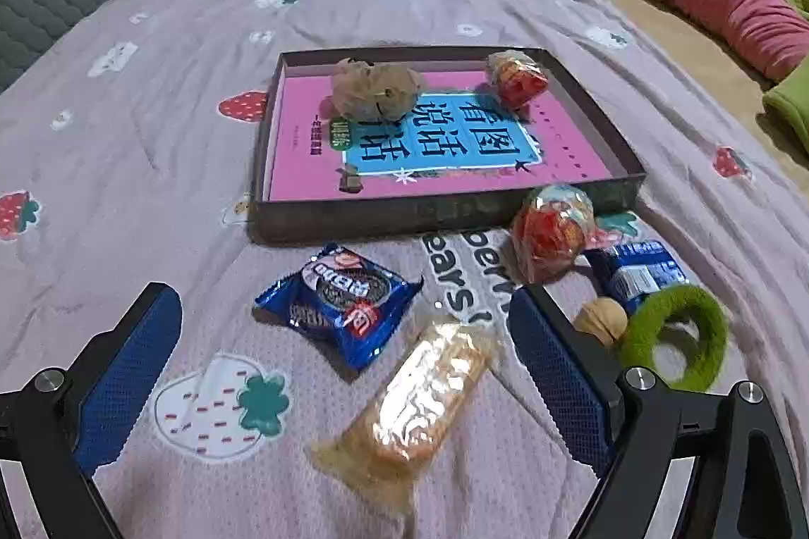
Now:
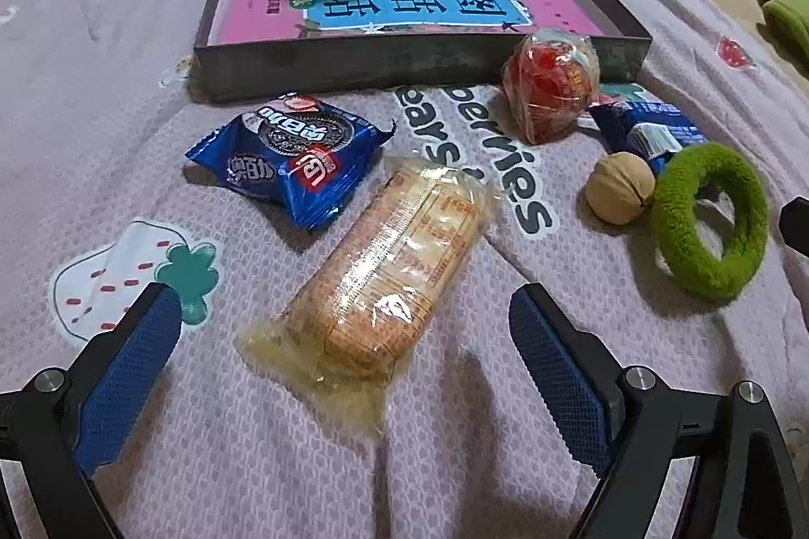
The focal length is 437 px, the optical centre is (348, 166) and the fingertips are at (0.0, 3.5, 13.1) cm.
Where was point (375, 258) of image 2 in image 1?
[408, 394]
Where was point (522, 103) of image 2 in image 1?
[526, 255]
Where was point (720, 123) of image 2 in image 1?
[701, 248]
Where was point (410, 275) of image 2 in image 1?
[433, 406]
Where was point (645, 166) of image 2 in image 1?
[620, 310]
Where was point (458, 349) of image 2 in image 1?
[464, 454]
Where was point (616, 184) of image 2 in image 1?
[593, 328]
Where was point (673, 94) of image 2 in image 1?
[662, 222]
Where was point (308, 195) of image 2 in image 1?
[357, 341]
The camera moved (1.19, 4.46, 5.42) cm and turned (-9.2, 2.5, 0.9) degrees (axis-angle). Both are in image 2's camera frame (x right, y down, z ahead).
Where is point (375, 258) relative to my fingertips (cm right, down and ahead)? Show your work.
In image 1: (408, 394)
Lens distortion: too large to triangulate
Depth by eye ≈ 13.8 cm
Right of the camera = (x − centre x) × depth / focal length = (375 − 348) × 13.8 / 437 = 0.9 cm
Down from the camera = (y − centre y) × depth / focal length = (258 − 166) × 13.8 / 437 = 2.9 cm
From the fingertips = (right, down, depth) − fingertips = (0.9, 2.9, 13.8) − (0.0, 3.5, 13.1) = (0.9, -0.6, 0.7) cm
Would the fingertips close on that exact spot? maybe
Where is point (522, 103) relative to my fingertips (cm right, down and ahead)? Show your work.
In image 1: (526, 255)
Lens distortion: too large to triangulate
Depth by eye ≈ 20.5 cm
Right of the camera ≈ 8.7 cm
Down from the camera ≈ -3.2 cm
From the fingertips = (right, down, depth) − fingertips = (8.7, -3.2, 20.5) − (0.0, 3.5, 13.1) = (8.7, -6.7, 7.4) cm
Would the fingertips close on that exact spot? no
